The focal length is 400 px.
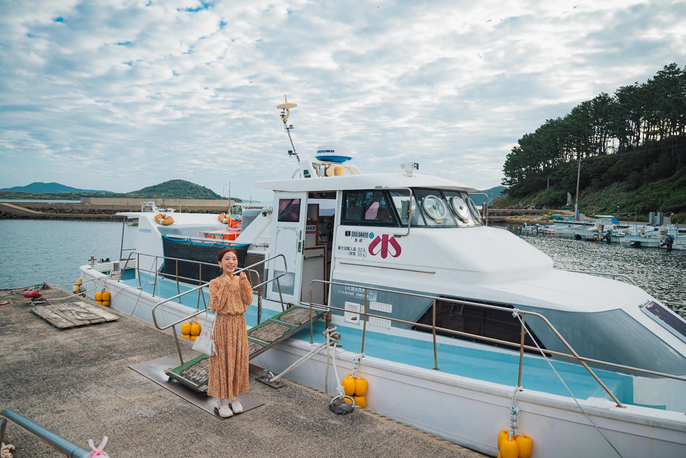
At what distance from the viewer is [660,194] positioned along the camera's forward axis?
48562 mm

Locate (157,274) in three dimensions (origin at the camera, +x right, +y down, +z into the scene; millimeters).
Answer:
(-4088, 1004, 8906)

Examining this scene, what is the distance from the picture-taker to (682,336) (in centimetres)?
462

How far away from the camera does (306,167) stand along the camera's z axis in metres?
7.32

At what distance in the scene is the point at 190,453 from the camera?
3.75 meters

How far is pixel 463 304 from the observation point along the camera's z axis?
14.8 feet

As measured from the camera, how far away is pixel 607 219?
1849 inches

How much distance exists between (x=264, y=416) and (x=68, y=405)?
88.8 inches

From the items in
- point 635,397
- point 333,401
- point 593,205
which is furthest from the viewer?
point 593,205

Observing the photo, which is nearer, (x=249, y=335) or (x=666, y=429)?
(x=666, y=429)

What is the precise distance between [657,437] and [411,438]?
6.84ft

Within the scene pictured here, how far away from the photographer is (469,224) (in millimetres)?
6297

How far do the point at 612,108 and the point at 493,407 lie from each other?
75511mm

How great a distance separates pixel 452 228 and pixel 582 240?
4323 cm

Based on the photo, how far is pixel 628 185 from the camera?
2202 inches

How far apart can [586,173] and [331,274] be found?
2840 inches

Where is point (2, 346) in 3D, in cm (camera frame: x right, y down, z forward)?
(-547, 189, 648)

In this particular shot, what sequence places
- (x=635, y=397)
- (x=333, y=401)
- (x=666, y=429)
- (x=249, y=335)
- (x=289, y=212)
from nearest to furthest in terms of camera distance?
(x=666, y=429) < (x=635, y=397) < (x=333, y=401) < (x=249, y=335) < (x=289, y=212)

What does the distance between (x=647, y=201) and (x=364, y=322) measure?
57532 mm

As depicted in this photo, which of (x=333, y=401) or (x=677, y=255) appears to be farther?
(x=677, y=255)

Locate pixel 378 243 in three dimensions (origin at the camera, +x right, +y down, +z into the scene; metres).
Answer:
(0.52, 0.21, 5.84)

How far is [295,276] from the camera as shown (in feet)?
22.0
